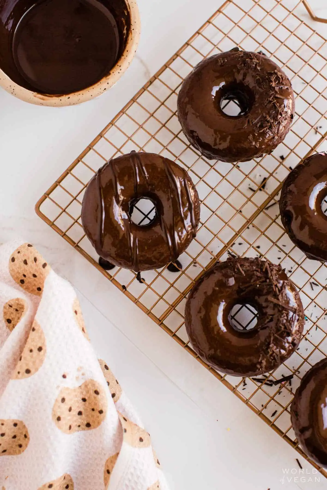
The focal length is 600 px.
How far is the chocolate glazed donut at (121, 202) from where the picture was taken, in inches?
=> 15.8 in
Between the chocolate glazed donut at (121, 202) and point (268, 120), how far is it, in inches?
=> 4.5 in
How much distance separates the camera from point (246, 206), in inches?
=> 18.1 in
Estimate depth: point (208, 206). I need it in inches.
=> 18.0 in
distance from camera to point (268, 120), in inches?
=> 16.0 in
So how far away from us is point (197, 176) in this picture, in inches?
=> 17.9 in
